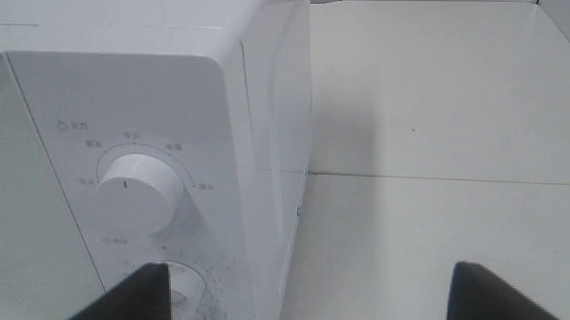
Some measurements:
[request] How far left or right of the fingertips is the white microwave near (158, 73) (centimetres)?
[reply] 6.2 cm left
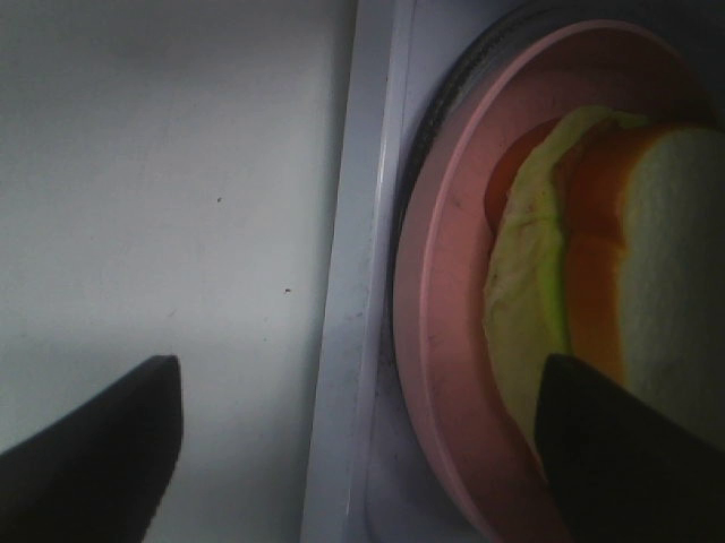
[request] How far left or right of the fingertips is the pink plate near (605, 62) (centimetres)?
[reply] 9.8 cm right
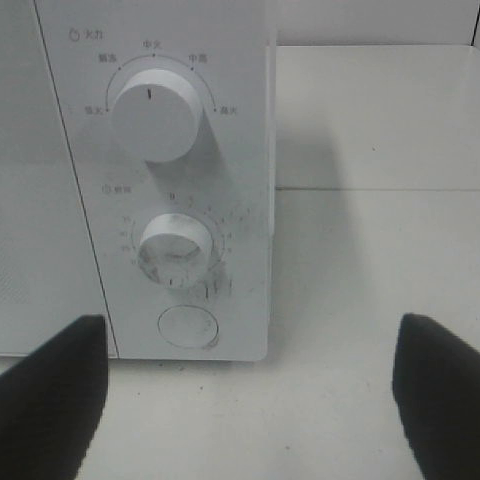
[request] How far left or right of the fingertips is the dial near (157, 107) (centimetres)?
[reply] 3.7 cm left
